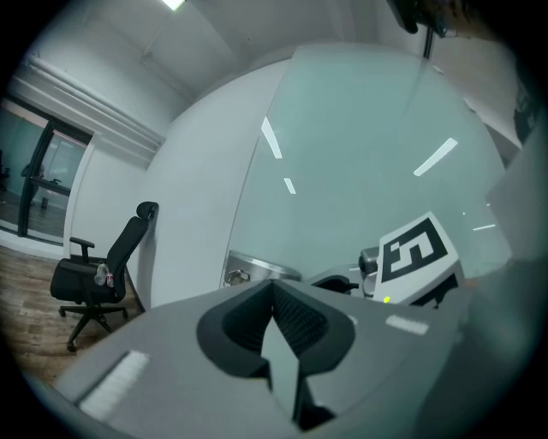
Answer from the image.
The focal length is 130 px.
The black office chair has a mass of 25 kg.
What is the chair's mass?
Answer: The chair's mass is 25 kg.
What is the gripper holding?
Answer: Nothing clearly visible
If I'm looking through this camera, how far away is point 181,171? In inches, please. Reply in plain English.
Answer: 28 inches from the camera.
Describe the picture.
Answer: A fisheye view shows a dark gripper in front of a pale green panel, with a white block bearing a black-and-white marker to the right and a black office chair to the left.
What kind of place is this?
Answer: It is an indoor room with white walls and a wood-look floor.
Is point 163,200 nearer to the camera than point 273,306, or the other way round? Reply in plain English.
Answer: Point 273,306 is closer to the camera.
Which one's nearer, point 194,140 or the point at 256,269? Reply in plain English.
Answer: It's the point at 256,269.
